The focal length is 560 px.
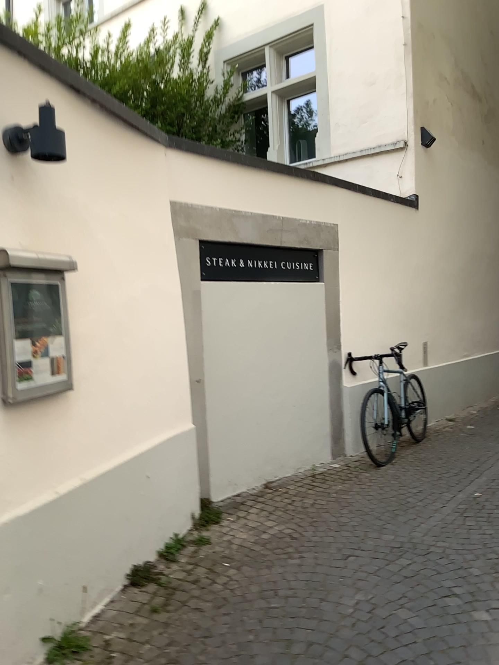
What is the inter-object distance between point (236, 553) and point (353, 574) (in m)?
0.66

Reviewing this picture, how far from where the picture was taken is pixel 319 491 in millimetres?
4160

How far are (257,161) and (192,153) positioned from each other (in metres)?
0.69

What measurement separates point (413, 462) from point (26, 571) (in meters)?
3.56

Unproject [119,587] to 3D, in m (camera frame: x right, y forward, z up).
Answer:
(-0.65, 2.74, -1.27)

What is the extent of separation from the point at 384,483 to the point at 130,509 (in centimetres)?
222

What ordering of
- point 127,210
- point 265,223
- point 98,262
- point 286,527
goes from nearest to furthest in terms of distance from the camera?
point 98,262 → point 127,210 → point 286,527 → point 265,223

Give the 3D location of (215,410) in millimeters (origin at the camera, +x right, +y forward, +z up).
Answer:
(-249, 3979, -572)

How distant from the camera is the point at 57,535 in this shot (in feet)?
7.76

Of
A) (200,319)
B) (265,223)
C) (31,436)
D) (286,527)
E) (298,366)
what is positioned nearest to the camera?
(31,436)

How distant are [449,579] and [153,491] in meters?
1.63

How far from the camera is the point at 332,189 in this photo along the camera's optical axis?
495cm

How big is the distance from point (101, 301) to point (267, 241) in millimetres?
1907

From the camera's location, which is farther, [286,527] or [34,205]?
[286,527]

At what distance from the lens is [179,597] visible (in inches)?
106

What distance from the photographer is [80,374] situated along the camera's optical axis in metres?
2.58

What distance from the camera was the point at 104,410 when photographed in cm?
278

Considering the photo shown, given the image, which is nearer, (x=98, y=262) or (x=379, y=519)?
(x=98, y=262)

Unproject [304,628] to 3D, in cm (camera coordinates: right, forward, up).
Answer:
(23, 243, -130)

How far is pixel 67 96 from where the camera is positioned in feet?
8.61

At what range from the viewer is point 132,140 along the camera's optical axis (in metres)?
3.27

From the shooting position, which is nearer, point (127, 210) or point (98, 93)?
point (98, 93)

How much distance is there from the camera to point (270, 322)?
14.6ft
